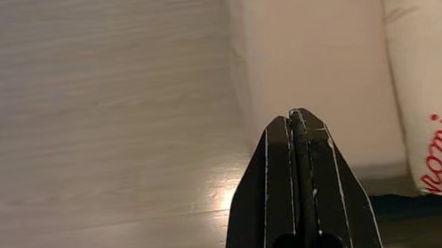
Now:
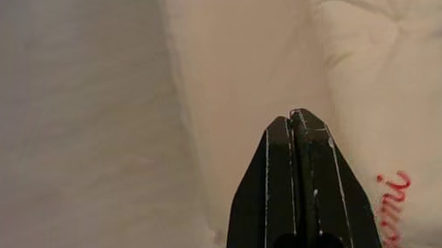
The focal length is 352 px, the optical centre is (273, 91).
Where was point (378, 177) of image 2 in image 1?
[433, 116]
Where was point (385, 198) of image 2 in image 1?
[437, 134]
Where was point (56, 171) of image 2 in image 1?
[84, 91]
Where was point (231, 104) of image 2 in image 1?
[290, 39]
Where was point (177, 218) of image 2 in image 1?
[193, 156]
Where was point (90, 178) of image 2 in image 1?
[116, 104]
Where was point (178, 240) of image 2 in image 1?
[192, 176]
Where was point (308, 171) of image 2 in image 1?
on the gripper
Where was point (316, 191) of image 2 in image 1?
on the gripper
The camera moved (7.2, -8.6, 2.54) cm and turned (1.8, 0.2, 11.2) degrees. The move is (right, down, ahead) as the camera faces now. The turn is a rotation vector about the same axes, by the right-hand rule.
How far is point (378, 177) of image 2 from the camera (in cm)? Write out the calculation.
Match in image 1: (433, 116)
Lens distortion: small
Without the rotation = (433, 116) rotated by (-1.8, -0.2, -11.2) degrees = (435, 96)
Disparity in y = 96 - 177 = -81 px
Pixels from centre = 96 - 91 = 5 px
Depth = (focal length * move down - pixels from centre * move ahead) / disparity = (352 * (-8.6) - 5 * 2.54) / (-81) = (-3027.2 - 12.7) / (-81) = -3039.9 / (-81) = 37.5 cm
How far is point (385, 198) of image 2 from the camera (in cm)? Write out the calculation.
Match in image 1: (437, 134)
Lens distortion: small
Without the rotation = (437, 134) rotated by (-1.8, -0.2, -11.2) degrees = (442, 112)
Disparity in y = 112 - 198 = -86 px
Pixels from centre = 112 - 91 = 21 px
Depth = (focal length * move down - pixels from centre * move ahead) / disparity = (352 * (-8.6) - 21 * 2.54) / (-86) = (-3027.2 - 53.34) / (-86) = -3080.54 / (-86) = 35.8 cm
